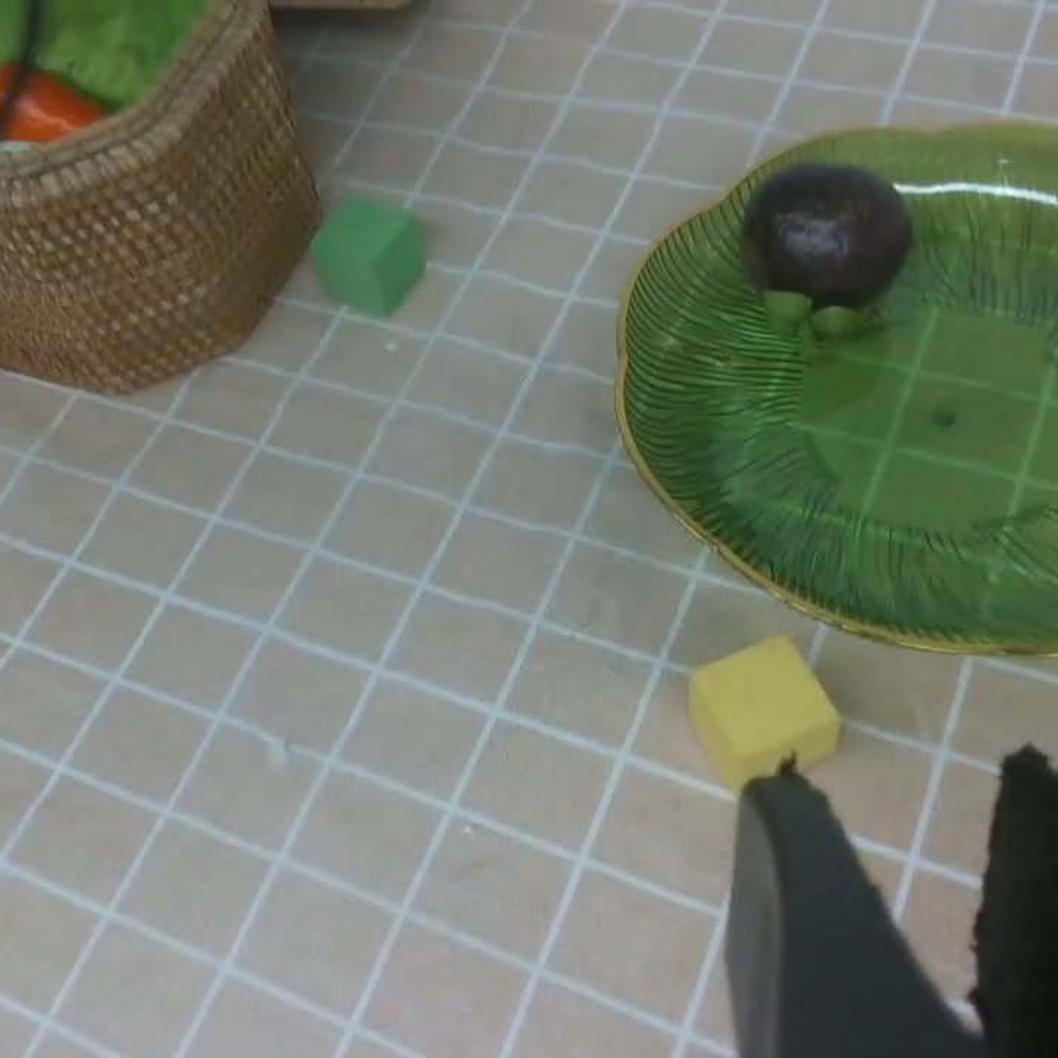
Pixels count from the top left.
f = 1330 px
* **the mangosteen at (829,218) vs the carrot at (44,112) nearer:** The mangosteen.
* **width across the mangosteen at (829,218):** 60 millimetres.
